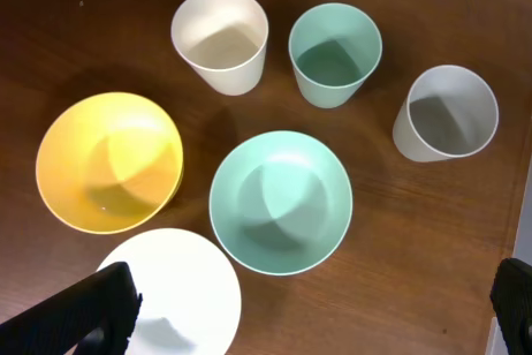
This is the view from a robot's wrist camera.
Input: If you cut the photo in half but wanted to keep the yellow bowl at pixel (108, 159), which half would you keep, left or right? Answer in JSON.
Output: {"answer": "left"}
Input: To centre the white dish at pixel (185, 280), which direction would be counterproductive to pan, right or left? Answer in JSON.
Output: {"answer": "right"}
